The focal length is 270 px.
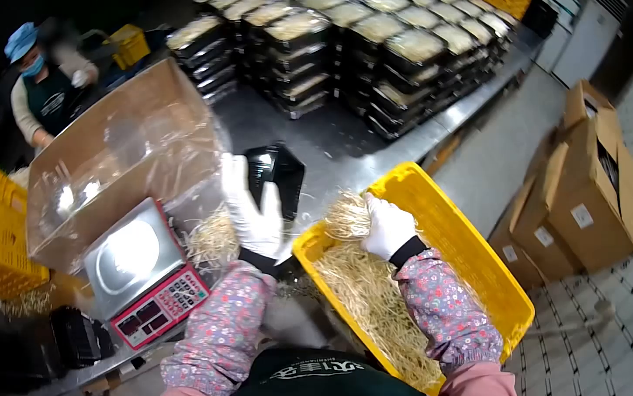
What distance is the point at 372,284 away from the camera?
2.250 feet

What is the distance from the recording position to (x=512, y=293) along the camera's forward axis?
551 mm

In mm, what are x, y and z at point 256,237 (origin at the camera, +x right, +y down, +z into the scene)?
(-84, 56, 372)

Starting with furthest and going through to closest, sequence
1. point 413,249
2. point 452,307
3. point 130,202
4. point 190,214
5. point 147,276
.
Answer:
point 190,214 → point 130,202 → point 147,276 → point 413,249 → point 452,307

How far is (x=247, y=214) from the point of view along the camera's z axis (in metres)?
0.367

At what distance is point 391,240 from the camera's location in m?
0.422

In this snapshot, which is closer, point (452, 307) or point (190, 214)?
point (452, 307)

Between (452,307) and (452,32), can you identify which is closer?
(452,307)

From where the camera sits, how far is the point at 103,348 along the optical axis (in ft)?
1.644

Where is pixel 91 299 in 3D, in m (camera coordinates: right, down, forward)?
(-0.704, 0.336, 0.581)

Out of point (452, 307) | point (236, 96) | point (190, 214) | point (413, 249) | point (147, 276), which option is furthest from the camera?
point (236, 96)

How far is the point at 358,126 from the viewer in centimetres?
84.4

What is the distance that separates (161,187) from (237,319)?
483mm

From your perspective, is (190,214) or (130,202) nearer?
(130,202)

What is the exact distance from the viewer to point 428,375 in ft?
1.872

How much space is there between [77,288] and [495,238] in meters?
2.115

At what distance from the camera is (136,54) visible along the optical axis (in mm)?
1908

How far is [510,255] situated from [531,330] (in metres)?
0.501

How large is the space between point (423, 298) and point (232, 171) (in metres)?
0.344

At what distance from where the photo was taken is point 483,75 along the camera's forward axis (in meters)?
0.901

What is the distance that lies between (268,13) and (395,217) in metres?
0.663

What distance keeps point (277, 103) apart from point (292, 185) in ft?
1.348

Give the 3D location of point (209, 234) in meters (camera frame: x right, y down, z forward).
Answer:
(-0.276, 0.098, 0.655)
